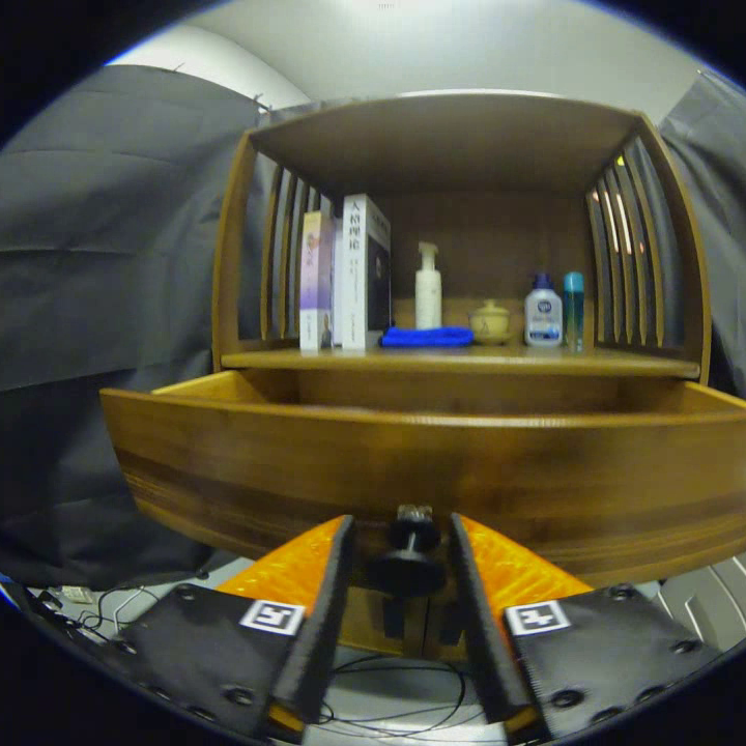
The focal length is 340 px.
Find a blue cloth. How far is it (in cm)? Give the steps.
Position in the image: (450, 335)
Edge pixels: (382, 336), (472, 336)
Span in the image = 472 − 382 = 90 px
Actual span ≈ 13.4 cm
Distance = focal length × actual span / span in the image = 340 × 13.4 / 90 = 50.6 cm
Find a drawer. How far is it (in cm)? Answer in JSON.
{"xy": [625, 472], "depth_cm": 13.0}
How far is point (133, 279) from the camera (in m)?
0.64
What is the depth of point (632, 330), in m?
0.43
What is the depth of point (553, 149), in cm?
37.0
